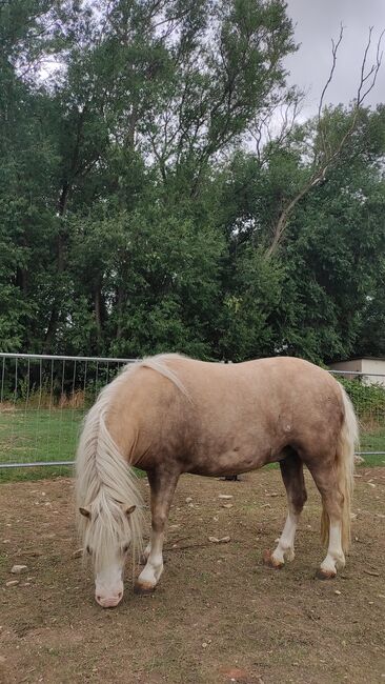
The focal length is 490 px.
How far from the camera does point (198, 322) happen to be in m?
16.3

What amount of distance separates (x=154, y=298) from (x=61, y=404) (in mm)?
9042

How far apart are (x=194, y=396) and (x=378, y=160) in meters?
21.4

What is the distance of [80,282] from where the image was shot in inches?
622

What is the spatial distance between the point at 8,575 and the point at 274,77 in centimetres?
2021

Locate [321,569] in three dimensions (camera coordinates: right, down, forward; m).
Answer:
(0.91, 1.61, 3.51)

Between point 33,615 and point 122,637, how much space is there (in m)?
0.61

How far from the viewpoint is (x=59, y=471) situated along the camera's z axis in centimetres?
631

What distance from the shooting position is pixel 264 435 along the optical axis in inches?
138

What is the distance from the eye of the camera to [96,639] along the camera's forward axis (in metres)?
2.60

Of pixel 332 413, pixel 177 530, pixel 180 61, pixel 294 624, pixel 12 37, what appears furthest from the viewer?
pixel 180 61

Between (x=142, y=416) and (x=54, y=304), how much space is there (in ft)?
44.1

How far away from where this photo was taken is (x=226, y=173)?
19.1 meters

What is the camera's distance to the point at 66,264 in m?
16.2

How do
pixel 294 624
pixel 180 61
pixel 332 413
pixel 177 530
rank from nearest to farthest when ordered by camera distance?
pixel 294 624 → pixel 332 413 → pixel 177 530 → pixel 180 61

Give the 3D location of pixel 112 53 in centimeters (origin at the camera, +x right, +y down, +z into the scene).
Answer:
(-266, -953, 1633)

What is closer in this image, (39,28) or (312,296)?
(39,28)

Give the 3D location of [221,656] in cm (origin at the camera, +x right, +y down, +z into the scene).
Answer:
(14, 157, 248)

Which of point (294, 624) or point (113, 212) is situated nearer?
point (294, 624)

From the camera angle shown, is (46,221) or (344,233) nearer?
(46,221)

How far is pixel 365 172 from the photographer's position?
67.2 ft

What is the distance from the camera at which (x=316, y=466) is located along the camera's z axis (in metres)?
3.61

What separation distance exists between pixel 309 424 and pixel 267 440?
0.33 metres
